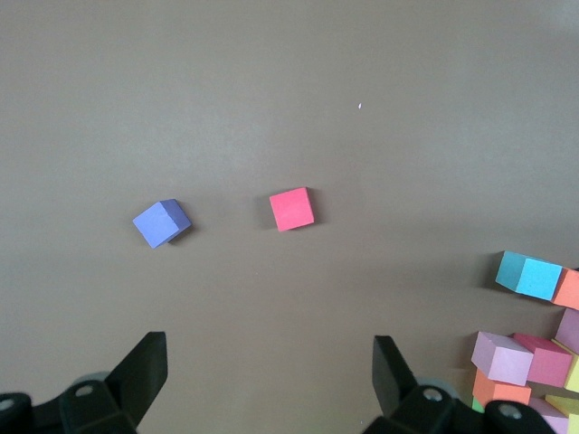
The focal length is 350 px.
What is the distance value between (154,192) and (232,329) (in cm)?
29.4

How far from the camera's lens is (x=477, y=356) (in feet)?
2.07

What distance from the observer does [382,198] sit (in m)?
0.62

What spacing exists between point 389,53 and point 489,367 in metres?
0.56

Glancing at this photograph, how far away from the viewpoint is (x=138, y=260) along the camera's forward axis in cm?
65.8

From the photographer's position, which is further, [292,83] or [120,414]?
[292,83]

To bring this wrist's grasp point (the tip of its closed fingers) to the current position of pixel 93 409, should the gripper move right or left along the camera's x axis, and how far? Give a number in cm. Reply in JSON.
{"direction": "left", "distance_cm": 4.5}

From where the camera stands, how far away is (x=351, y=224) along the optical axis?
2.052ft

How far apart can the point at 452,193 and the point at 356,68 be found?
0.27 meters

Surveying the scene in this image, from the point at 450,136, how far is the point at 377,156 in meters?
0.13

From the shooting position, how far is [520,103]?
584mm

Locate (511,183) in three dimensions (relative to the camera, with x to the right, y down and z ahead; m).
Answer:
(0.379, -0.065, 0.601)

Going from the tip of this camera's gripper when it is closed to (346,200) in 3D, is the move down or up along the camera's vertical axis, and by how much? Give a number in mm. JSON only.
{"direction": "up", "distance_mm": 99}

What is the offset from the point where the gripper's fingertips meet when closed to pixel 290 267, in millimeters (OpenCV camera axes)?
(8, 22, 478)

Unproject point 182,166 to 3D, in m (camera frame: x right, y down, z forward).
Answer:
(-0.198, -0.097, 0.631)

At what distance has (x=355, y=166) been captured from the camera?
613 mm

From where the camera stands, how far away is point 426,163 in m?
0.60

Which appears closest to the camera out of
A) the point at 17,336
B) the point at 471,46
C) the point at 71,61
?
the point at 471,46

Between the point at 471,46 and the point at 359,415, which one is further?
the point at 359,415

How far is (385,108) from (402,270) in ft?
0.94

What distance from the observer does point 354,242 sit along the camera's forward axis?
2.065 ft

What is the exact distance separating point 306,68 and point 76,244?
534 mm

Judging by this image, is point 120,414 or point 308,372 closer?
point 120,414

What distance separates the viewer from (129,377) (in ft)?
0.38

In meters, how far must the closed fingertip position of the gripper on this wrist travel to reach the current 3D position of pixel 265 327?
0.52

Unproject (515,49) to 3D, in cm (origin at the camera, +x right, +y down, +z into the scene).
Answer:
(36.8, -28.4, 57.4)

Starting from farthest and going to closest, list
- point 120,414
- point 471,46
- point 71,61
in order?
point 71,61 → point 471,46 → point 120,414
